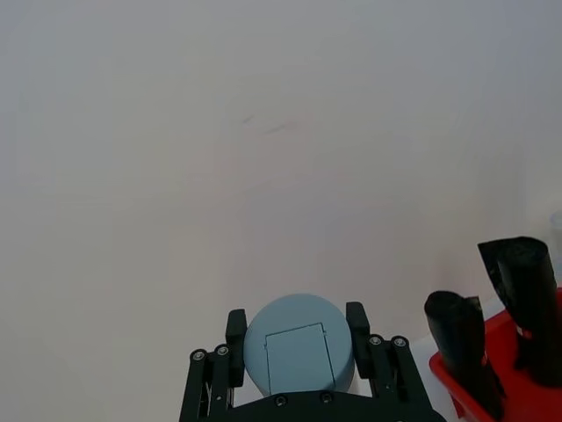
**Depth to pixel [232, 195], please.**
15.0 inches

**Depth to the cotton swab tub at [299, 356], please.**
6.4 inches

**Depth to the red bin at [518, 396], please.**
14.6 inches

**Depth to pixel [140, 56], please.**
13.0 inches

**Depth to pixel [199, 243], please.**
15.2 inches

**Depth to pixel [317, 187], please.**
15.8 inches

